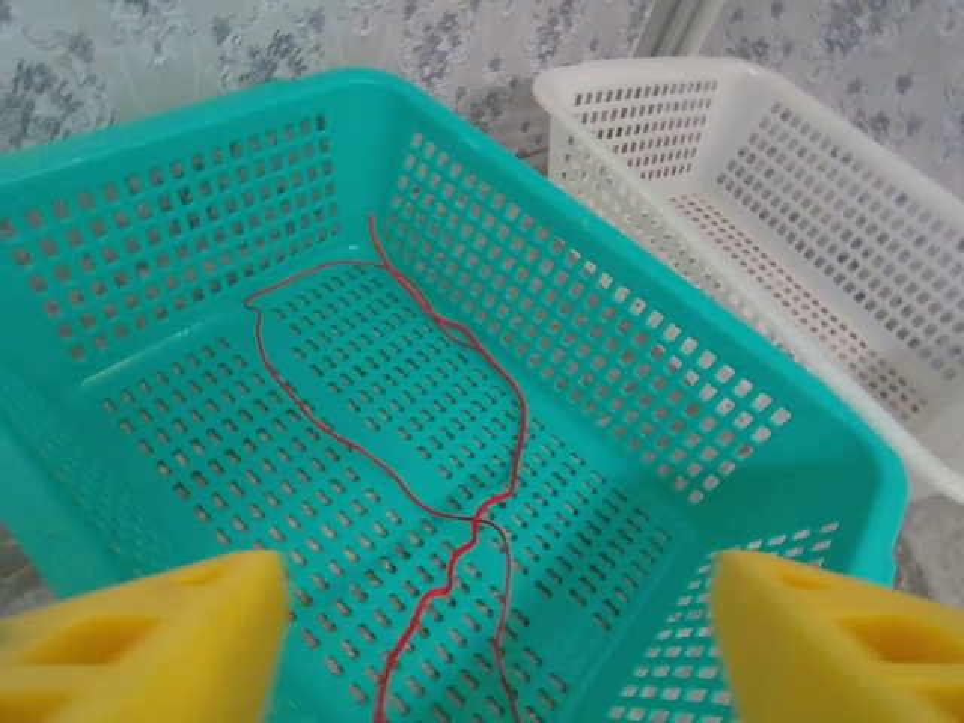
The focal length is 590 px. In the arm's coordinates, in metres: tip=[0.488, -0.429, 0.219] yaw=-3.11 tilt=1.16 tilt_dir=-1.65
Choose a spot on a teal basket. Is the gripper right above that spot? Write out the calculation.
Teal basket: pixel (633, 362)
Going straight down, the gripper lands: below the image
Offset right in the image ≈ 0.103 m
Offset up in the image ≈ 0.168 m
Image right, in the arm's axes = (cos(yaw), sin(yaw)) = (cos(-3.11), sin(-3.11)) = (-1.000, -0.032)
Image up, in the arm's axes = (-sin(yaw), cos(yaw)) = (0.032, -1.000)
Move = offset right * image right + offset up * image up = 0.103 * (-1.000, -0.032) + 0.168 * (0.032, -1.000) = (-0.098, -0.171) m
Goal = tip + move = (0.488, -0.429) + (-0.098, -0.171) = (0.390, -0.600) m
Length of the move = sqrt((-0.098)^2 + (-0.171)^2) = 0.197 m
Lined up (within 0.02 m)? 0.197 >= 0.02, so no
